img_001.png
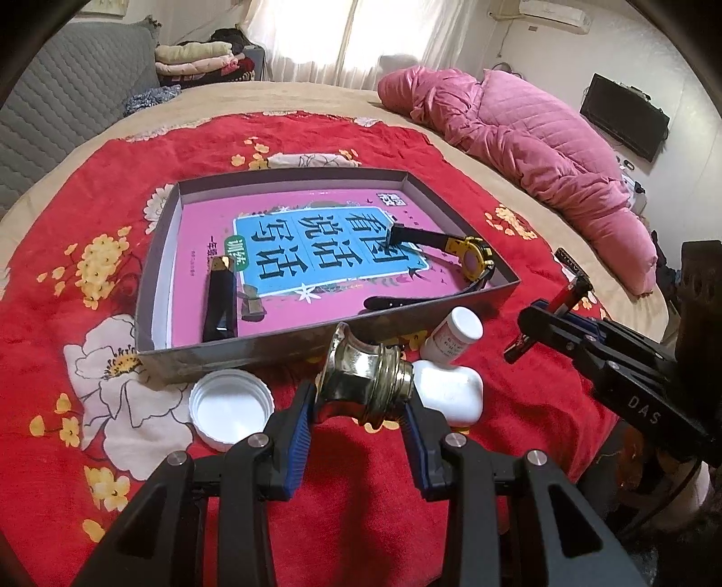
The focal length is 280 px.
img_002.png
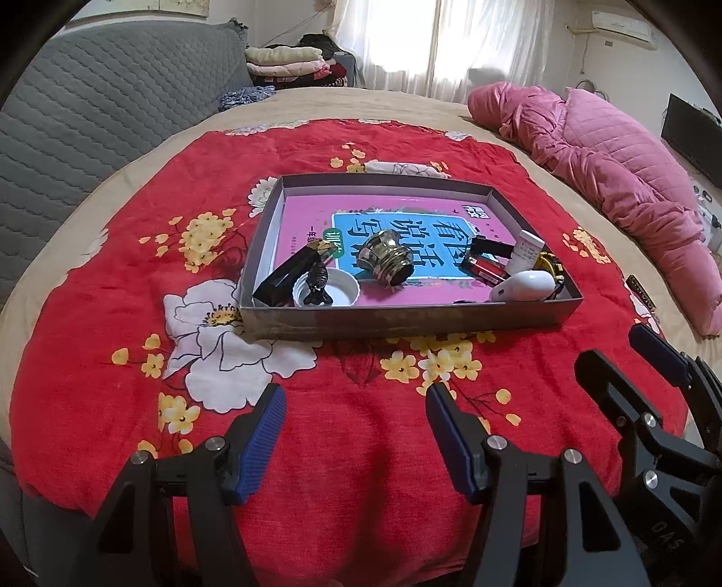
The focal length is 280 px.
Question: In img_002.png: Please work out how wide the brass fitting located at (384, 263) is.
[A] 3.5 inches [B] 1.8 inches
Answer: B

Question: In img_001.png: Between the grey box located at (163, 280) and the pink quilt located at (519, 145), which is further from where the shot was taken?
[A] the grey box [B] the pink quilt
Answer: B

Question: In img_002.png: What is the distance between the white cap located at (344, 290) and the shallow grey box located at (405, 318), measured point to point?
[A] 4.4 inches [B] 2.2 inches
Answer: B

